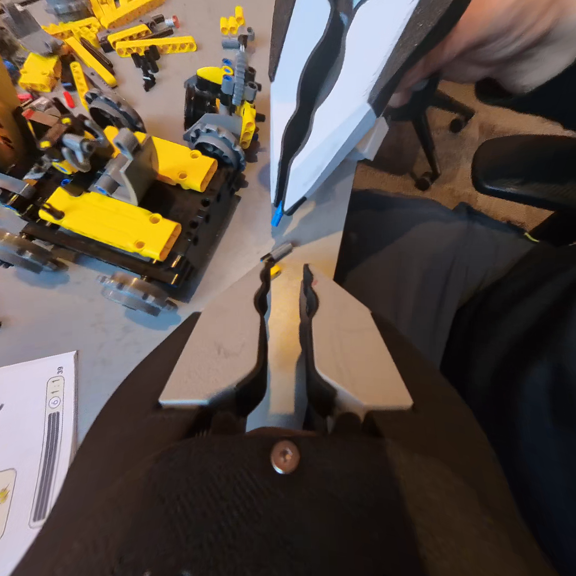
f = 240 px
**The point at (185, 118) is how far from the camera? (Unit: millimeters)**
174

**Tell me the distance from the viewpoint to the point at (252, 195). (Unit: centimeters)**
18.6

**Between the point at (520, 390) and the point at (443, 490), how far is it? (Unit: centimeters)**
18.3

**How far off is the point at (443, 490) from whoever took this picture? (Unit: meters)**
0.045

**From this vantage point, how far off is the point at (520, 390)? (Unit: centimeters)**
16.8

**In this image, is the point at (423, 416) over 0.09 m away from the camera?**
No

